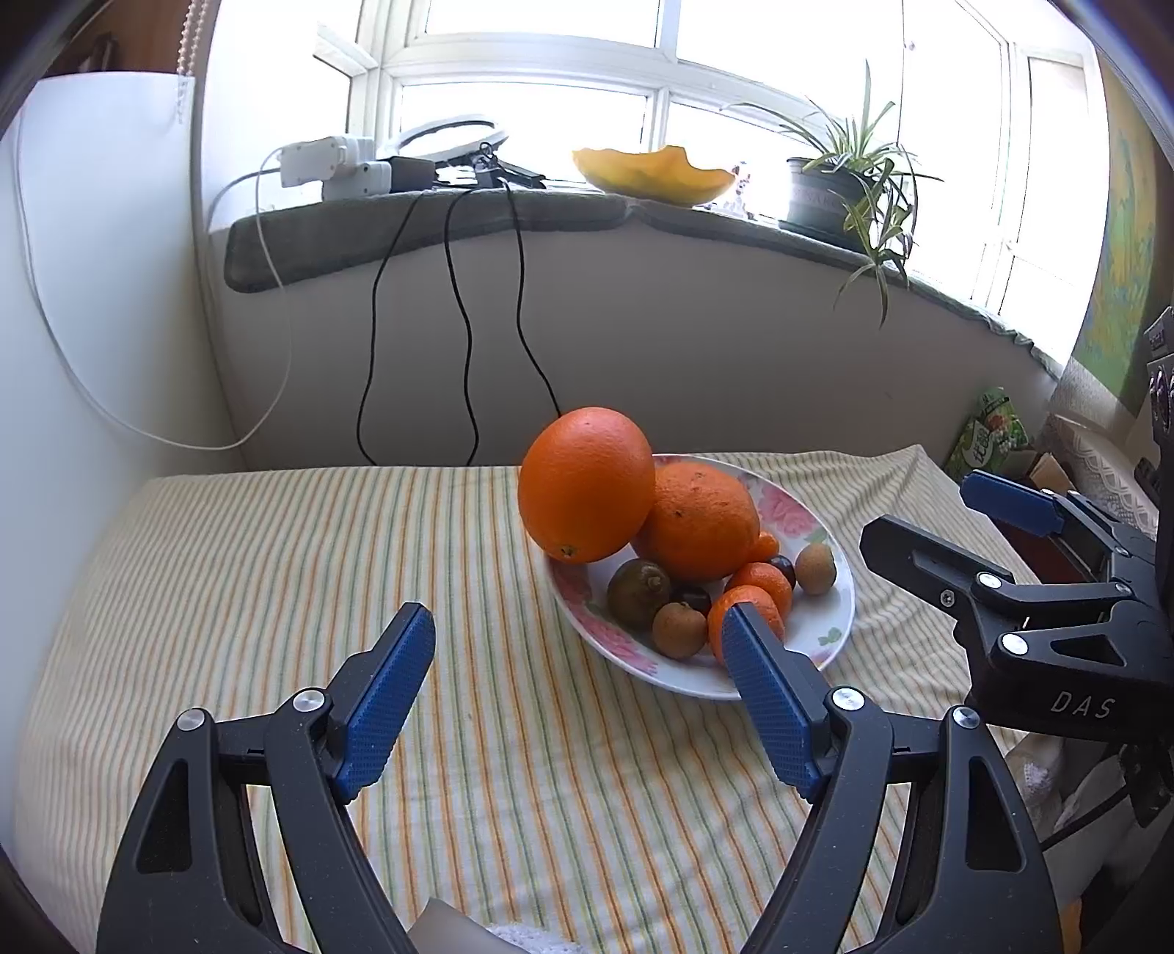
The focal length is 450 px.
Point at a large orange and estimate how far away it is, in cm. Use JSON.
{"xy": [588, 472], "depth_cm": 18.7}
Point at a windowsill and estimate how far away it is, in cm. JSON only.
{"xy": [328, 236], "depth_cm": 33.2}
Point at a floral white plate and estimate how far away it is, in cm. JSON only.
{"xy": [821, 621], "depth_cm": 20.8}
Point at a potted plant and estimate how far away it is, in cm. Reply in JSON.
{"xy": [853, 190], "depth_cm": 34.9}
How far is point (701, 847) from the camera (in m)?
0.135
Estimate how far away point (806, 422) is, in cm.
56.1
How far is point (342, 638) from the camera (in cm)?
20.1
